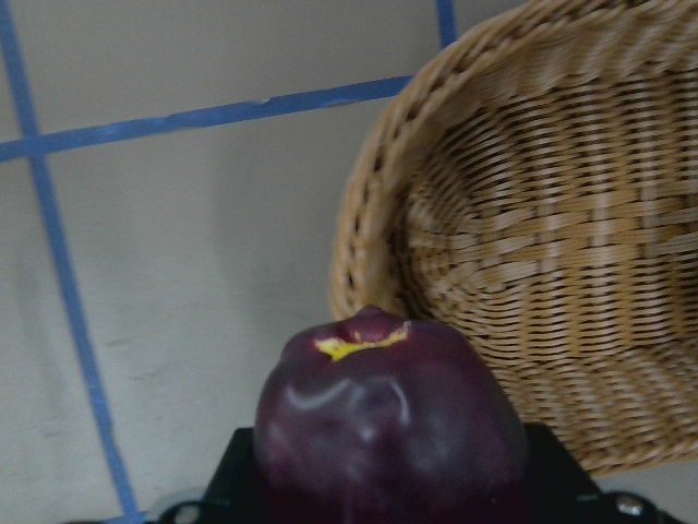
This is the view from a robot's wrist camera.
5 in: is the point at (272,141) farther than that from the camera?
yes
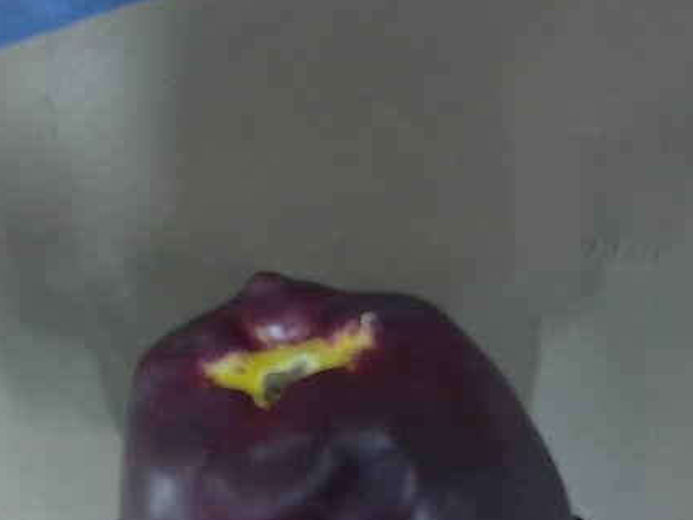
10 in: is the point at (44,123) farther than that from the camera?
no
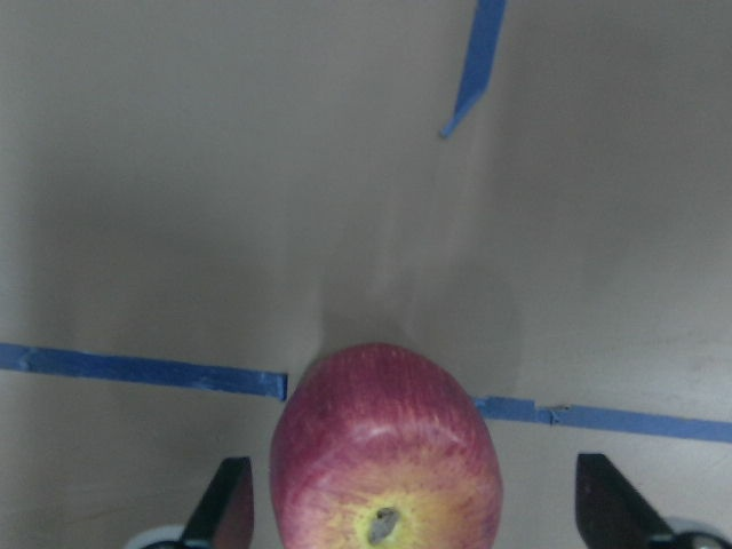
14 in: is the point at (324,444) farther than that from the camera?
no
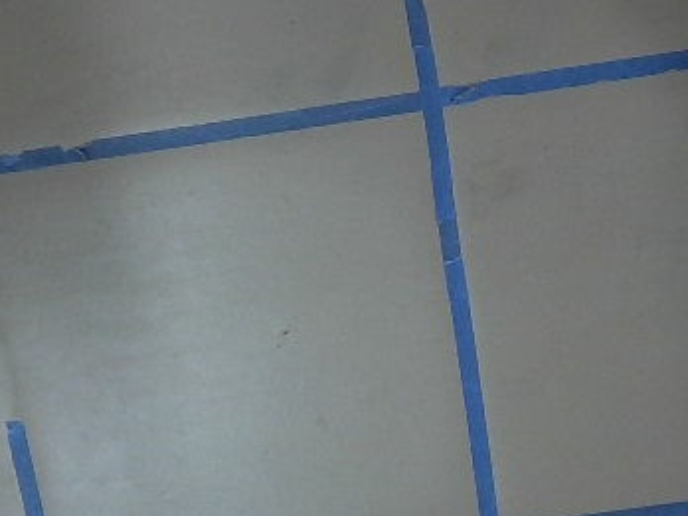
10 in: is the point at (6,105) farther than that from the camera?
yes
